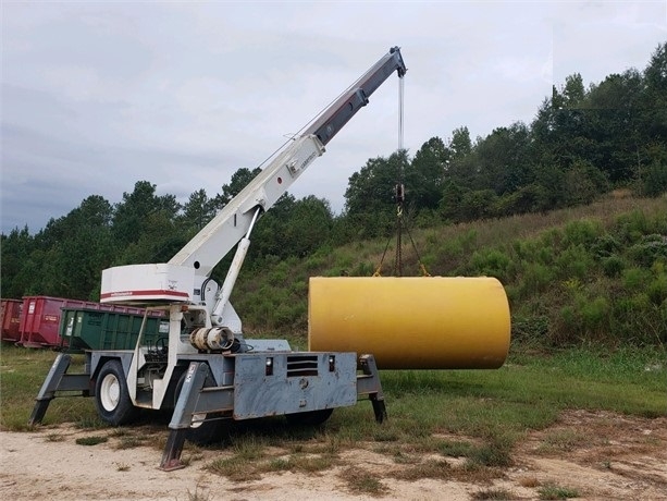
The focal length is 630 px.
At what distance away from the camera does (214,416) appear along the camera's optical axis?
23.3ft

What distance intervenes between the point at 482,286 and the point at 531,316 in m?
8.44

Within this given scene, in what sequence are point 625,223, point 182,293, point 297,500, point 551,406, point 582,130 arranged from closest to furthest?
1. point 297,500
2. point 182,293
3. point 551,406
4. point 625,223
5. point 582,130

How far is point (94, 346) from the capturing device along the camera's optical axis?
17631mm

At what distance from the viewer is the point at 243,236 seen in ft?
31.0

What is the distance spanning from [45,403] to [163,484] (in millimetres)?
3853

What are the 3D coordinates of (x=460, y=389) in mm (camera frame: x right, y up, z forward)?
(2269, -2472, 11217)

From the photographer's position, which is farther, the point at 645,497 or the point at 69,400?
the point at 69,400

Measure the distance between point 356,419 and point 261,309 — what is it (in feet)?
60.4

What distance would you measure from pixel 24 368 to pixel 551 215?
21.4 m

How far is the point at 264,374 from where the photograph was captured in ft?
23.7

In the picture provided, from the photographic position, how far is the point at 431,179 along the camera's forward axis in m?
52.6

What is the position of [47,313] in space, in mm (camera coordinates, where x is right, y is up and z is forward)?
(-9247, -2022, 20352)

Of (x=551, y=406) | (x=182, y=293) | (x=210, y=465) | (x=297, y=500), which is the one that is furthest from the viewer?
(x=551, y=406)

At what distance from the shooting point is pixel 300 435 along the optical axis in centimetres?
798

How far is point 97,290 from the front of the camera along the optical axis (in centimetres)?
3226

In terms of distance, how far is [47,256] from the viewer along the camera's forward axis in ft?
169

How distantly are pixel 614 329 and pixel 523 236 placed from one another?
8265mm

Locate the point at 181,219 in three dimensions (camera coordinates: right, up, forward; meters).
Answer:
(-17.89, 3.64, 73.95)

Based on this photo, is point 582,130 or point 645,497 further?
point 582,130

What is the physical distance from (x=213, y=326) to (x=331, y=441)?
2.33 m

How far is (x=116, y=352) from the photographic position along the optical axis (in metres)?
8.82

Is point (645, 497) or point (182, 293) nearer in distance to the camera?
point (645, 497)
